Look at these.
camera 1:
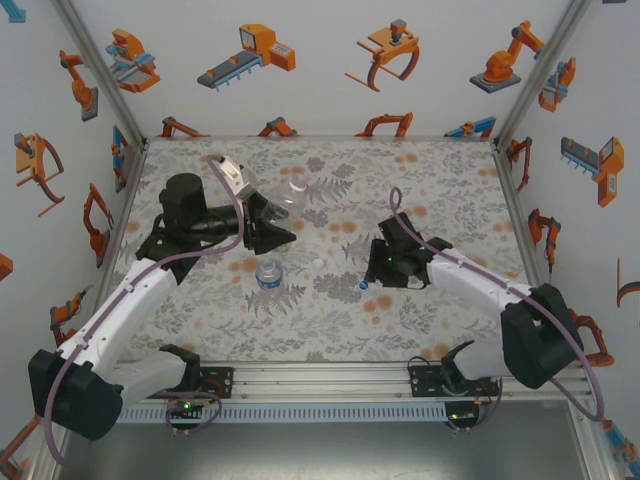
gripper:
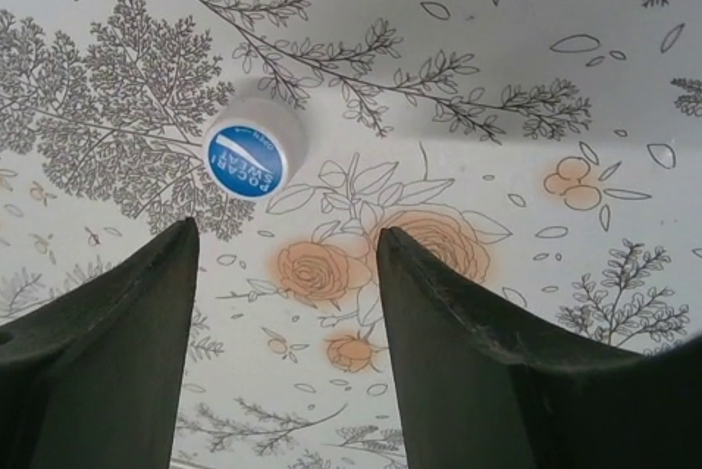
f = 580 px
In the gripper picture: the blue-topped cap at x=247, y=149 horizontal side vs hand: Left.
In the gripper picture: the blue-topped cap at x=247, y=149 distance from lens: 6.8 inches.
